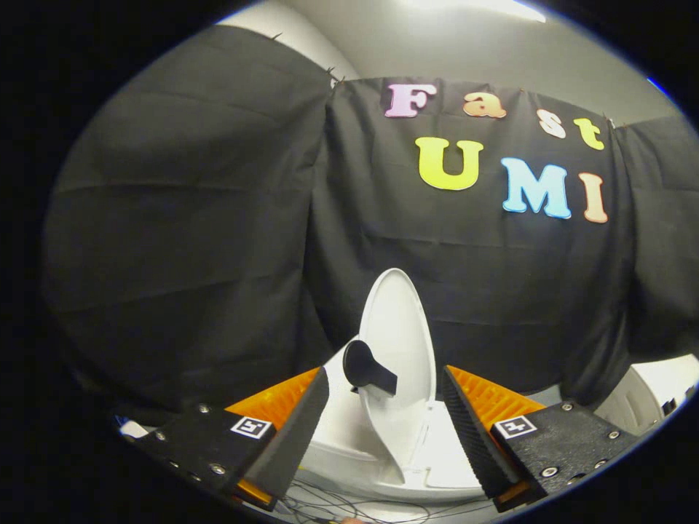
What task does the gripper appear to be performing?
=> Raising or lowering a toilet's lid or seat.
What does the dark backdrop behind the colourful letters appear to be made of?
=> Black fabric.
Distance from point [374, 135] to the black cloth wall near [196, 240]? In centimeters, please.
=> 95.8 cm
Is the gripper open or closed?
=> It is open.
